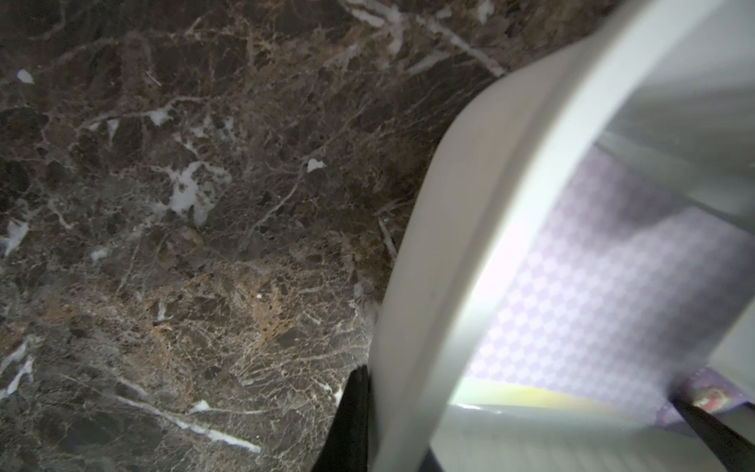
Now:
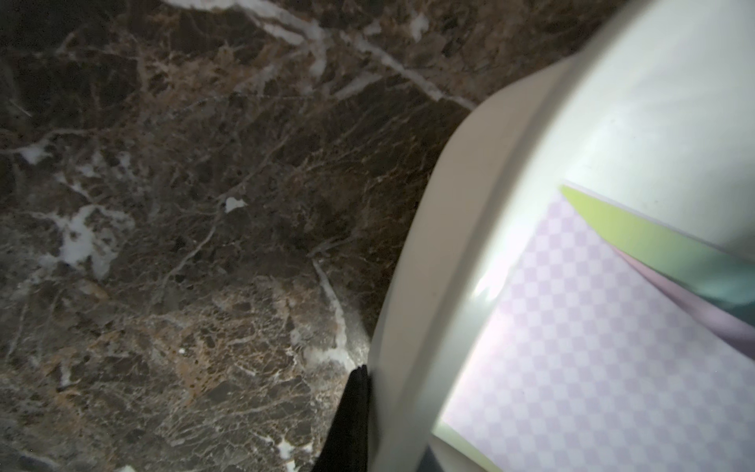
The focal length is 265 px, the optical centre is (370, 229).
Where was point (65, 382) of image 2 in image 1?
[160, 318]
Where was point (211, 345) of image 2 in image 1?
[284, 292]
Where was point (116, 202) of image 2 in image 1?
[218, 159]
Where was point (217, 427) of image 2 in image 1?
[283, 371]
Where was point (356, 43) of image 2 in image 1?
[429, 25]
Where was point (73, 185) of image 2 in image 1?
[186, 144]
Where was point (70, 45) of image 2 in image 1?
[196, 27]
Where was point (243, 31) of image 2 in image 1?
[334, 15]
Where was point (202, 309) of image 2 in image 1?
[279, 259]
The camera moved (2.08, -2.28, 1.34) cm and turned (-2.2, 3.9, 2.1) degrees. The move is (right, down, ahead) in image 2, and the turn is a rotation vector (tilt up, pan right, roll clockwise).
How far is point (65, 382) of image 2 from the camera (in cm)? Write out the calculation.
Match in image 1: (160, 318)
Lens distortion: small, but non-square pixels can throw off triangulation
Estimated depth ≈ 12.0 cm
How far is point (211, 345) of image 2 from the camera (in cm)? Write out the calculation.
Match in image 1: (284, 292)
Lens distortion: small
Without the rotation = (284, 292) rotated by (2.2, -3.9, -2.1) degrees = (267, 286)
Parallax in y = 286 − 345 = -59 px
Pixels from centre = 286 − 229 = 57 px
Depth = (focal length × move down − pixels from centre × move ahead) ÷ parallax = (265 × (-2.28) − 57 × 1.34) ÷ (-59) = (-604.2 − 76.38) ÷ (-59) = -680.58 ÷ (-59) = 11.5 cm
